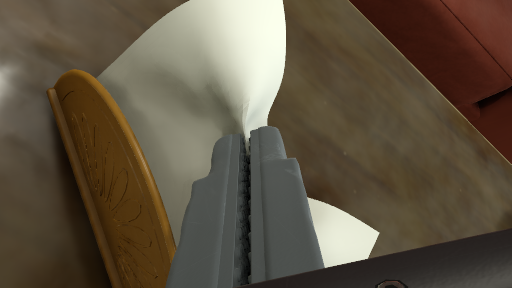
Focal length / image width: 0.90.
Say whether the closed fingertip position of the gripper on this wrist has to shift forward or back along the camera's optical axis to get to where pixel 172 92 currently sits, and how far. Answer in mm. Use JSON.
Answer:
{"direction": "forward", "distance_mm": 27}

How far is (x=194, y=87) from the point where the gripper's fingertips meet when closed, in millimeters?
39

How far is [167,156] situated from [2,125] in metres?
0.087

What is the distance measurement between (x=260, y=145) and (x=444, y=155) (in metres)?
0.344

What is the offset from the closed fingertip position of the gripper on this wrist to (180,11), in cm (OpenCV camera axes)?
(-3.0, -6.0, 0.4)

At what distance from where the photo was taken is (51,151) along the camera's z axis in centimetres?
24.7

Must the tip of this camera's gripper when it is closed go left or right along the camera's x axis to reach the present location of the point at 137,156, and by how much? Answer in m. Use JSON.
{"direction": "left", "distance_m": 0.048}

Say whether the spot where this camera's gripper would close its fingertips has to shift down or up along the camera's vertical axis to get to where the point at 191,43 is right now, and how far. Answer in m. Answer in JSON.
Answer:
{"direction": "up", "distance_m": 0.046}

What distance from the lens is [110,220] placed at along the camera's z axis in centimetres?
23.4

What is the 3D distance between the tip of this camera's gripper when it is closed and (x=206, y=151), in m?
0.036

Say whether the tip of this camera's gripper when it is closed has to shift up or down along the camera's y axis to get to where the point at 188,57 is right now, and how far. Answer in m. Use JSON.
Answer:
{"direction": "up", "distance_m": 0.041}

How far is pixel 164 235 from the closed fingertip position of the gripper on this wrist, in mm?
48

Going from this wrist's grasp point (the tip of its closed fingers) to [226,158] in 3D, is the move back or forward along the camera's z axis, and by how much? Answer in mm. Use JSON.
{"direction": "back", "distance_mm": 27}

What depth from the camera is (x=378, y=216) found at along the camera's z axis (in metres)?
0.375

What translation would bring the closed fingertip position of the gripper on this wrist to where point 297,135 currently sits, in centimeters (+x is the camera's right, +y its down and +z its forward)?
(3.3, -1.2, 16.5)

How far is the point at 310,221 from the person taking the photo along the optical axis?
0.357 feet

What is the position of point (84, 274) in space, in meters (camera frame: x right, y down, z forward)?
(-0.088, 0.067, 0.239)

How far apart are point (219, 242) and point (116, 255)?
14.8 centimetres

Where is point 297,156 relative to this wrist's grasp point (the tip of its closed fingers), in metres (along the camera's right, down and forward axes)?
(0.032, 0.004, 0.159)

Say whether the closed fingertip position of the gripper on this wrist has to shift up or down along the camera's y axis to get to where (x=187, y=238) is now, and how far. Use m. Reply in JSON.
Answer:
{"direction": "down", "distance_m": 0.018}
